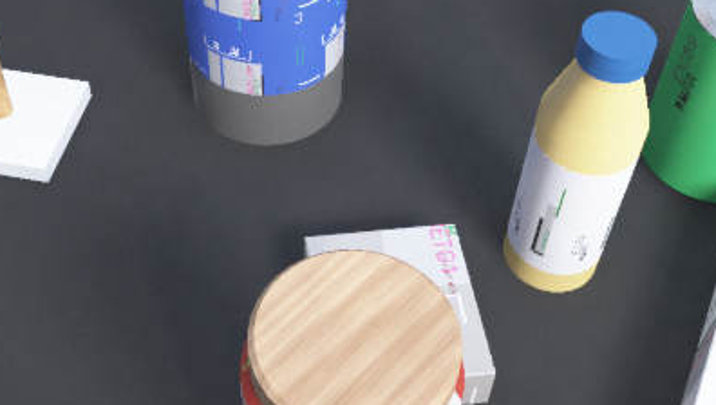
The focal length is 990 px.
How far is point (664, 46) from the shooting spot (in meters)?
0.624

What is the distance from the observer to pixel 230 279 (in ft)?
1.632

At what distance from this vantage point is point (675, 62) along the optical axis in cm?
50.7

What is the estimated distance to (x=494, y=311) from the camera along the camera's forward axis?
0.494 m

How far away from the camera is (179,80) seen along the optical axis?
585 mm

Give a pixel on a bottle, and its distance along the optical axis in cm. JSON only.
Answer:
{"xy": [581, 154], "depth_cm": 42.5}

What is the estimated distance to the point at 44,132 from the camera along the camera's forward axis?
533mm

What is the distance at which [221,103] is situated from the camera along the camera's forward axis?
0.538m

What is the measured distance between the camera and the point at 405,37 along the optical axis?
2.030 feet

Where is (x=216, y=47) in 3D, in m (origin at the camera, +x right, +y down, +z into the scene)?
(-0.074, -0.081, 0.506)
